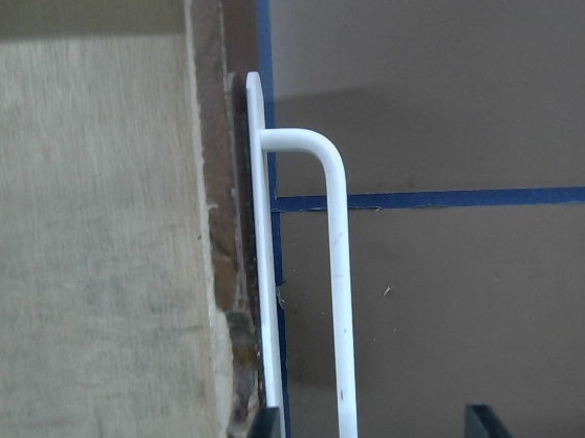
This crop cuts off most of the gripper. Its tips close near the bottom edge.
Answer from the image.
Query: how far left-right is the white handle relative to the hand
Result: left 3.8 centimetres
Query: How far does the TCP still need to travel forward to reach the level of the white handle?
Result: roughly 2.4 centimetres
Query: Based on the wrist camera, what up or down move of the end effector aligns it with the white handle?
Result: up 9.7 centimetres
